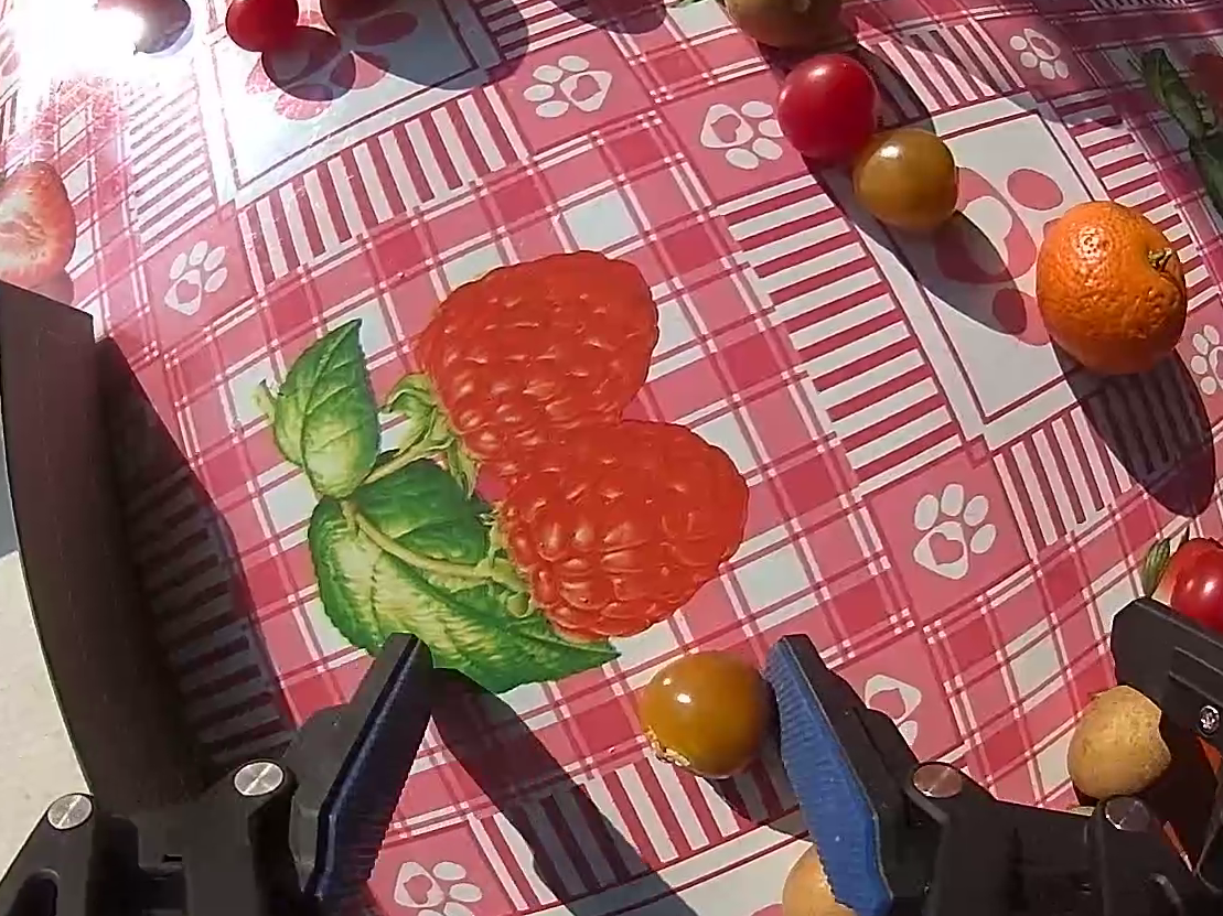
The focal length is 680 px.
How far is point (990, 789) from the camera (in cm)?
11.5
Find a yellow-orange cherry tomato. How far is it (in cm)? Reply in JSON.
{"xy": [704, 712], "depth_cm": 10.6}
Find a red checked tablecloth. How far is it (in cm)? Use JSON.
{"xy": [653, 157], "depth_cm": 13.1}
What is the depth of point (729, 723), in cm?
10.6
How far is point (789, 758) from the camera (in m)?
0.103
